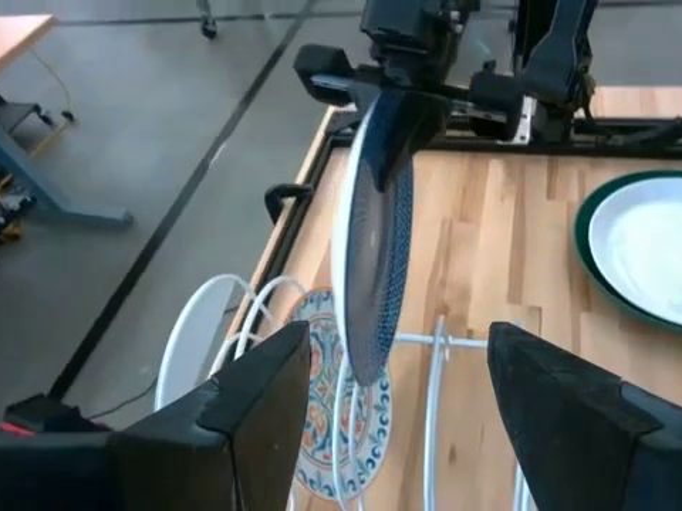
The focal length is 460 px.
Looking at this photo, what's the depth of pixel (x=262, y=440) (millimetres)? Pixel (x=262, y=440) sits about 68 millimetres away.
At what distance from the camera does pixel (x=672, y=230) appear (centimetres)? Close to 56.8 centimetres.
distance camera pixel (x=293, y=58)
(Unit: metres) About 2.661 metres from the camera.
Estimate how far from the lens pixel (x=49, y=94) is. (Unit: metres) Somewhere near 2.834 metres.
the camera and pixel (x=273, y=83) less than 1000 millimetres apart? no
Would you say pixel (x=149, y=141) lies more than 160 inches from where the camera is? no
